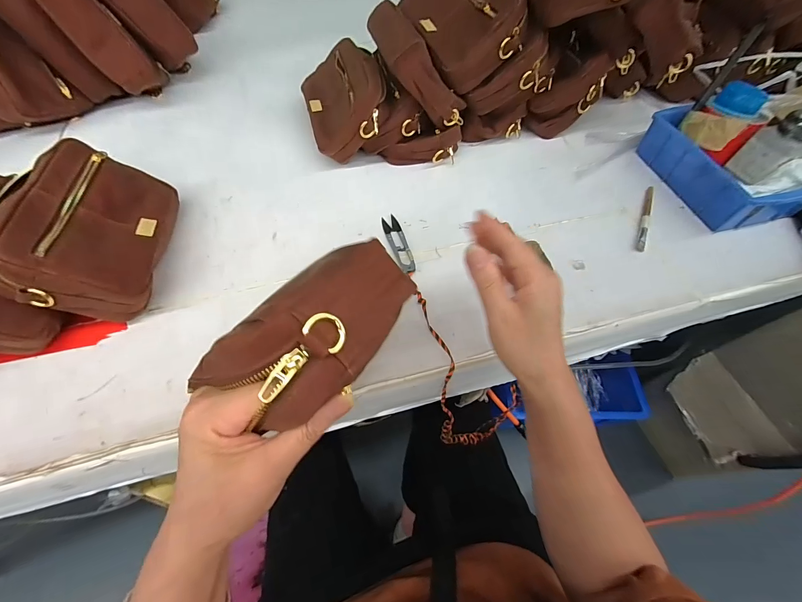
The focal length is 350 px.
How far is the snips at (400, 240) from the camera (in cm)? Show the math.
Edges: (384, 218), (409, 274)
Real span across the view ≈ 7.8 cm
Span in the image = √((409 − 384)² + (274 − 218)²) = 61 px
Depth = focal length × real span ÷ span in the image = 350 × 7.8 ÷ 61 = 44.8 cm
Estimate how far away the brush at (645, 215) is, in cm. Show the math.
Edges: (650, 186), (639, 252)
Real span across the view ≈ 9.1 cm
Span in the image = √((650 − 639)² + (252 − 186)²) = 67 px
Depth = focal length × real span ÷ span in the image = 350 × 9.1 ÷ 67 = 47.5 cm
